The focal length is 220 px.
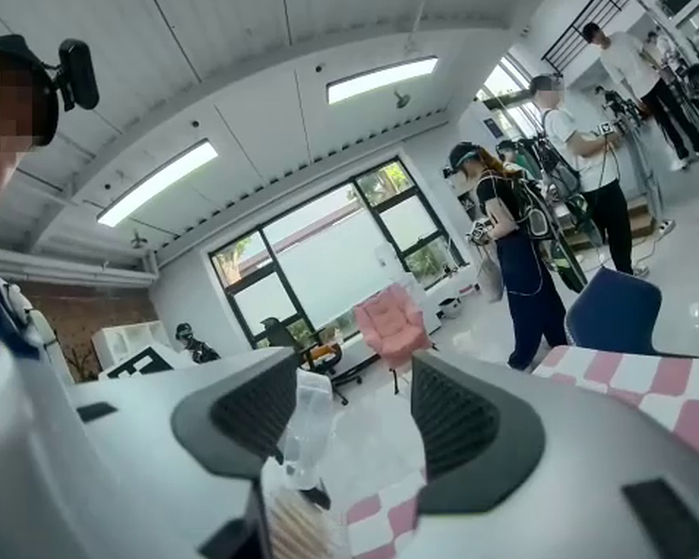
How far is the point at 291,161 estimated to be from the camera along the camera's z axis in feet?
8.716

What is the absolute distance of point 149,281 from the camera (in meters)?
2.611

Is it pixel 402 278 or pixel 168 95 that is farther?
pixel 402 278

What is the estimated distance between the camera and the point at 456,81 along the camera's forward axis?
2.314 meters

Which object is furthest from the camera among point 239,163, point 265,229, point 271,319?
point 265,229

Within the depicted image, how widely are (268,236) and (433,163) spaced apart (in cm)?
293.8

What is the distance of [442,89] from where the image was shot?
7.964 ft

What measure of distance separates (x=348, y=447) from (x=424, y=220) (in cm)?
318.2

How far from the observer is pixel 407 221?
3.380 m

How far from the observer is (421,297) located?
2954 mm

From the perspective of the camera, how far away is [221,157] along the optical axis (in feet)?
6.196

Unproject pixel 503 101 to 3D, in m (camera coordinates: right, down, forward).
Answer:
(3.557, -3.895, 3.343)

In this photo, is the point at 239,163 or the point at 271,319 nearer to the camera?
the point at 239,163

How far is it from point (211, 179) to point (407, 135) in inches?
117.50

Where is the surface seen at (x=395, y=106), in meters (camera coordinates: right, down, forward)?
(0.642, -2.372, 2.426)

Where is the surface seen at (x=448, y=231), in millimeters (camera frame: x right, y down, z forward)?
(1623, -747, 3350)

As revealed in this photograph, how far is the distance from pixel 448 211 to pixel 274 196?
261.2cm

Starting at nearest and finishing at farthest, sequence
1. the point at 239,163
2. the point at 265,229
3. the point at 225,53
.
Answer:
1. the point at 225,53
2. the point at 239,163
3. the point at 265,229

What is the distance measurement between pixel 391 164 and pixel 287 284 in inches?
103.32

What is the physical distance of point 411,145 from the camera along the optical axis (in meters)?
3.129

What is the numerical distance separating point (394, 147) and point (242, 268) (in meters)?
3.144

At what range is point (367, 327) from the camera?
2.344 meters

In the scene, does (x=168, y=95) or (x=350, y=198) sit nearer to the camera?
(x=168, y=95)
